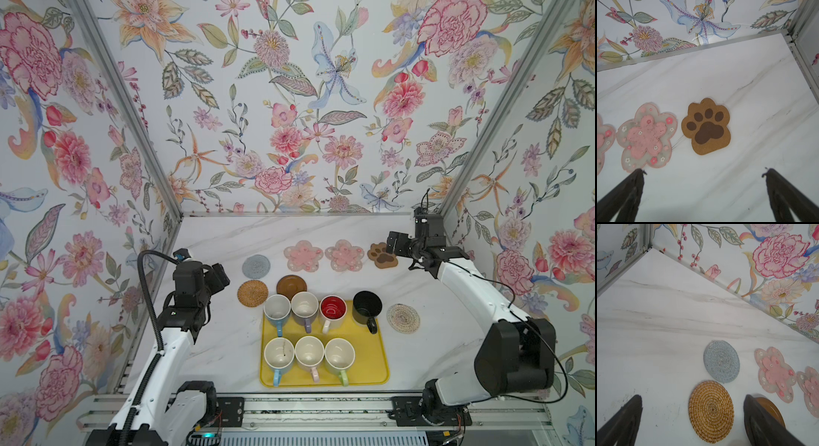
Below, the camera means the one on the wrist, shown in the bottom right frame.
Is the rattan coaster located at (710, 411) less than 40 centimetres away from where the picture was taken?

Yes

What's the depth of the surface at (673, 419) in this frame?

23.9 centimetres

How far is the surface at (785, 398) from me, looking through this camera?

38.4 centimetres

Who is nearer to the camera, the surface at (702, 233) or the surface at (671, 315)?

The surface at (671, 315)

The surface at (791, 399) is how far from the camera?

39.2 centimetres

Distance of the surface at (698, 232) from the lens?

41.5 centimetres

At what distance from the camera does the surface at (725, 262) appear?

47.2 centimetres

